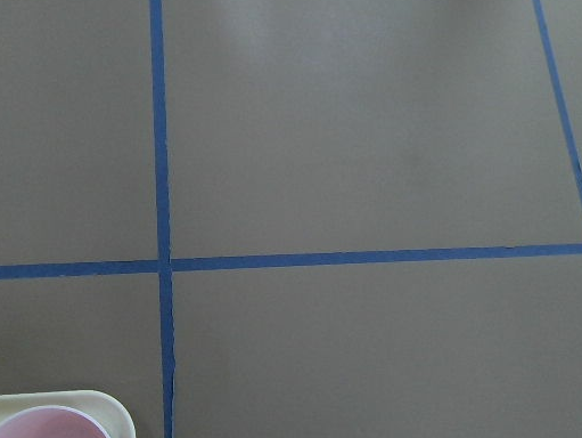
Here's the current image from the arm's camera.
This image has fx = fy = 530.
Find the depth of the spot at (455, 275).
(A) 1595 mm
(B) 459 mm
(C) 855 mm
(B) 459 mm
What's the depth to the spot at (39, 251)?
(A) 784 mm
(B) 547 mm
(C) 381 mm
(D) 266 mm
(C) 381 mm
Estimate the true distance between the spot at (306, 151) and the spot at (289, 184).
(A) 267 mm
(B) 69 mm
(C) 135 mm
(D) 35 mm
(D) 35 mm
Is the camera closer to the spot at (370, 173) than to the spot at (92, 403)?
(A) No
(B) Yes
(A) No
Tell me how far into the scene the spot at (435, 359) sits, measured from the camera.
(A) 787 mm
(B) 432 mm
(B) 432 mm
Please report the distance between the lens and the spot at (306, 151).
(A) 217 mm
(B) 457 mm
(B) 457 mm
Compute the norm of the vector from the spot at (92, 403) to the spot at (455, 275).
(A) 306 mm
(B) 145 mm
(A) 306 mm
